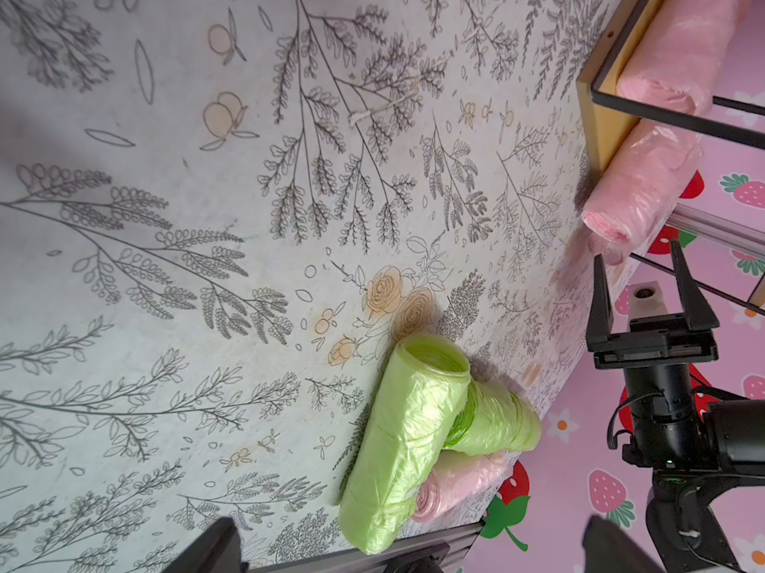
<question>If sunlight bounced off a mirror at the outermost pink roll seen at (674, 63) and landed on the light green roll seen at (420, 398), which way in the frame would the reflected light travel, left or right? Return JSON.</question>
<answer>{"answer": "left"}</answer>
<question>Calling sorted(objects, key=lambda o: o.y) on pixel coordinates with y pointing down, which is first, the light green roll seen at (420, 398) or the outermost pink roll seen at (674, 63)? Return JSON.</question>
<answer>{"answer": "the outermost pink roll"}</answer>
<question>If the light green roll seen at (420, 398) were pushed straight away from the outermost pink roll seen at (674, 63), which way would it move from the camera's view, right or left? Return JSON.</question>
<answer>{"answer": "left"}</answer>
